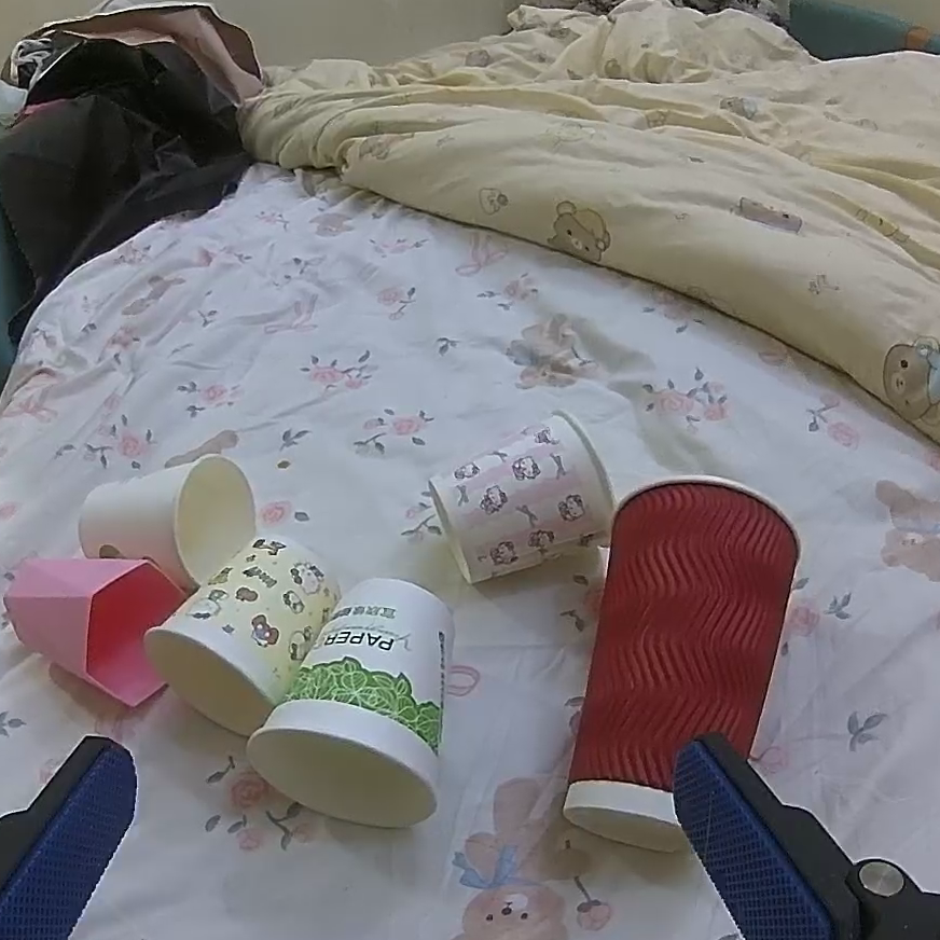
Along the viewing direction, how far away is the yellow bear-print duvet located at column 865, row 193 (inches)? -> The depth is 16.5 inches.
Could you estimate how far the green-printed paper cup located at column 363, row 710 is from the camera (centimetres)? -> About 22.1 centimetres from the camera.
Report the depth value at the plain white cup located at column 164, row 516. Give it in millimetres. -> Roughly 301 millimetres.
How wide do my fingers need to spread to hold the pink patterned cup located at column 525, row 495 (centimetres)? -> Somewhere near 7.5 centimetres.
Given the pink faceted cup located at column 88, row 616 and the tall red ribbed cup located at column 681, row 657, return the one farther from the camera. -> The farther one is the pink faceted cup.
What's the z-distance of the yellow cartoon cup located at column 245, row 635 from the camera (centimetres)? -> It's about 25.4 centimetres away.
